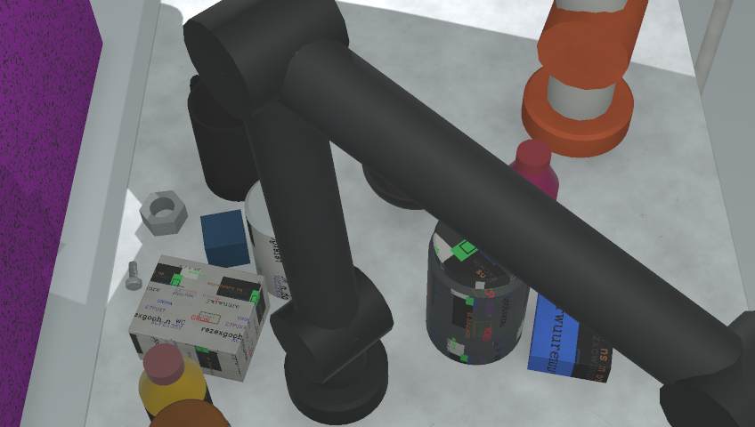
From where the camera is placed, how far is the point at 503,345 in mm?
939

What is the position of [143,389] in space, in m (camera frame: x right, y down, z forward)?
(-0.184, 0.138, 0.848)

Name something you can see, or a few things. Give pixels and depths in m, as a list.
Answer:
- cube (225, 238): 1.001 m
- bottle (170, 379): 0.826 m

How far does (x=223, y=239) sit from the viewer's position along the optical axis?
1.00 m

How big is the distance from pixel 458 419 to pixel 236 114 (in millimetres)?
396

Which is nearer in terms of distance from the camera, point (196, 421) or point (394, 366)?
point (196, 421)

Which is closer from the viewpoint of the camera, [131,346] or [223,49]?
[223,49]

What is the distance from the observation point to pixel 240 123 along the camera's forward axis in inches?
42.90

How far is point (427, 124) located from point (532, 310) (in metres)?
0.40

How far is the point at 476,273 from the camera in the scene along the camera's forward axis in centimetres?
85.3

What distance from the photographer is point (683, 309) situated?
0.64 meters

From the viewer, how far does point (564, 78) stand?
102.3 centimetres

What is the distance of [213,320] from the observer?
932mm

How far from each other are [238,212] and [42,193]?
0.94m

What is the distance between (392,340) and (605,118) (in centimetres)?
31.9

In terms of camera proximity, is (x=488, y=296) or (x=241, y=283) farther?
(x=241, y=283)

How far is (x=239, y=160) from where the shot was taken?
1022 mm

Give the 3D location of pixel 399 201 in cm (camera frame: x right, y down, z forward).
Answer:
(2.1, -1.1, 102.3)
